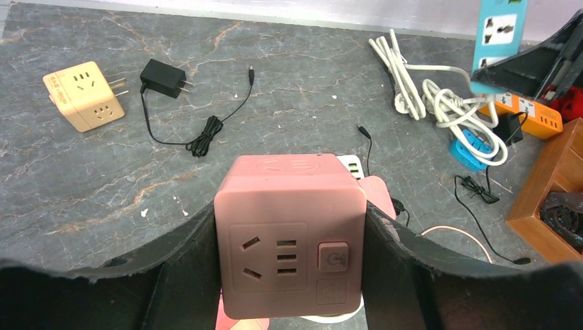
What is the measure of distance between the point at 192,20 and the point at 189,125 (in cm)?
19.1

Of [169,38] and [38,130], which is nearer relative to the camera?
[38,130]

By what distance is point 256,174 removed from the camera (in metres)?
0.126

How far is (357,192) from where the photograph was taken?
4.50 inches

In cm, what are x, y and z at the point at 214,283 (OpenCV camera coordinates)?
(-3.1, 4.5, 11.4)

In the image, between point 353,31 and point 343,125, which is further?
point 353,31

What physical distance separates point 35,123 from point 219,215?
1.299ft

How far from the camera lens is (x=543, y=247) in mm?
452

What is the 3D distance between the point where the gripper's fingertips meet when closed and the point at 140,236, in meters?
0.277

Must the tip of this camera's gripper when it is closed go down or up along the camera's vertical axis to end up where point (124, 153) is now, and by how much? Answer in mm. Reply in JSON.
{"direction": "up", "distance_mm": 34}

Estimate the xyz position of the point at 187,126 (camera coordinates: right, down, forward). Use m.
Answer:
(-0.150, -0.054, 0.410)

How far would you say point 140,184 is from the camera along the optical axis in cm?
36.9

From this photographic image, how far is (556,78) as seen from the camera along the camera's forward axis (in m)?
0.347

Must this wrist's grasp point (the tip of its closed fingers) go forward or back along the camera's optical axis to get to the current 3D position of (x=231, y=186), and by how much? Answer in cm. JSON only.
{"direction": "back", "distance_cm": 3.5}

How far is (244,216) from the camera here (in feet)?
0.371

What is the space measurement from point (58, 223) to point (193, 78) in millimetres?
251

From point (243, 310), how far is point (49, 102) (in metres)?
0.416

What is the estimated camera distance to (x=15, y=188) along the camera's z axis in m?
0.337

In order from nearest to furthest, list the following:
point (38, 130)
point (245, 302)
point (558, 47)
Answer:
point (245, 302)
point (558, 47)
point (38, 130)

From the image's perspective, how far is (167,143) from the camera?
39.0 cm

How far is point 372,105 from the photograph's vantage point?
497 mm

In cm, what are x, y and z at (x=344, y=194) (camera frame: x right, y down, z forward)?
(1.9, 1.1, 11.3)

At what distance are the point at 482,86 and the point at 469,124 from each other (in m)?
0.096

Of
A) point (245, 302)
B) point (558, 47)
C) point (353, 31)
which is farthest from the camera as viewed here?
point (353, 31)

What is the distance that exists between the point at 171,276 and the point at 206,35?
18.74 inches

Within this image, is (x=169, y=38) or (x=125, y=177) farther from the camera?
(x=169, y=38)

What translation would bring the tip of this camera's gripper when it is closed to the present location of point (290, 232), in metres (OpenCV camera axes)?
(0.000, 0.007, -0.034)
